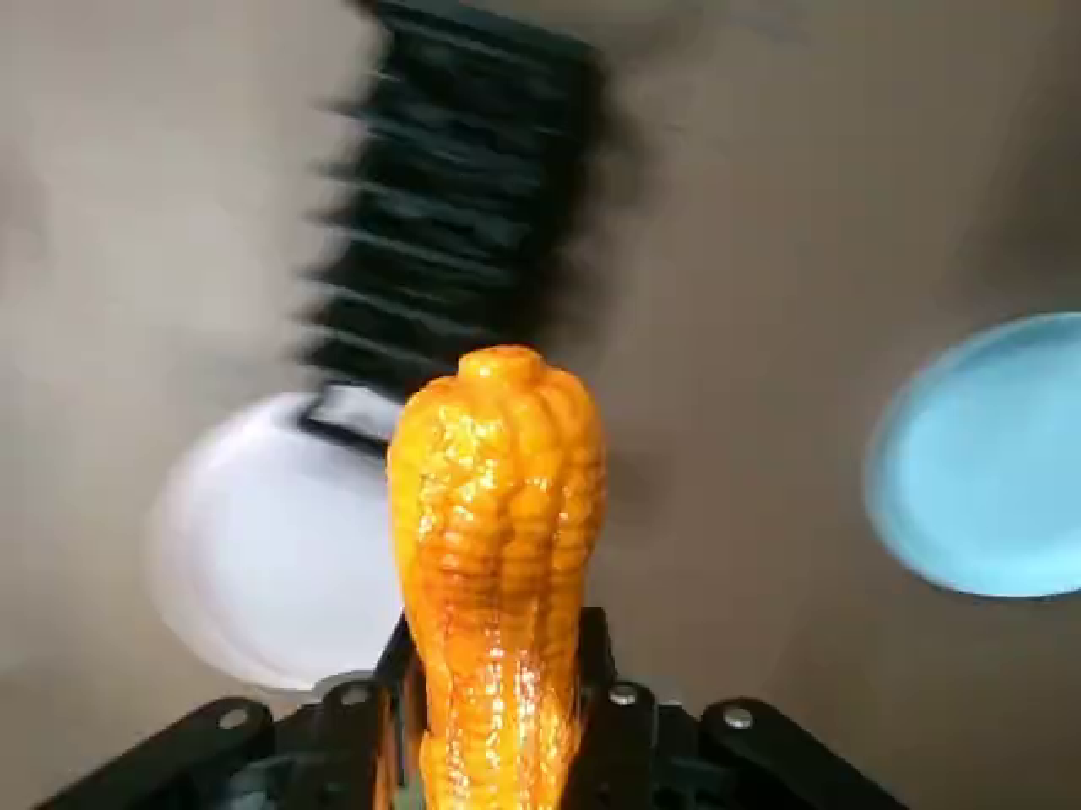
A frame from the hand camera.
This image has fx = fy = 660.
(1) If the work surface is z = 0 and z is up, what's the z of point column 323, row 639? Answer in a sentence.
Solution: Its height is 5.6 in.
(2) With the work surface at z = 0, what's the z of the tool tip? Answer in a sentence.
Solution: The drop is 10.3 in.
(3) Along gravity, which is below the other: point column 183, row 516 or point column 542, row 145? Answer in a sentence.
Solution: It's point column 542, row 145.
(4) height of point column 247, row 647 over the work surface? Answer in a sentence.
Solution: Its height is 6.1 in.
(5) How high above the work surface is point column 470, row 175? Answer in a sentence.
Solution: It's 1.4 in up.
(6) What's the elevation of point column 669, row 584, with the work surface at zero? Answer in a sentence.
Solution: Its height is 0.0 in.
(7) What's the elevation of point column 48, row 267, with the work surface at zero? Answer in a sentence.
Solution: It's 0.0 in up.
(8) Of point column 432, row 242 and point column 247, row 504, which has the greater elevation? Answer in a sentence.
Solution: It's point column 247, row 504.
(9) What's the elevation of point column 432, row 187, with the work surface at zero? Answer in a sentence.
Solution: It's 1.4 in up.
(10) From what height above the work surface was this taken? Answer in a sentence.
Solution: The camera is at 15.0 in.
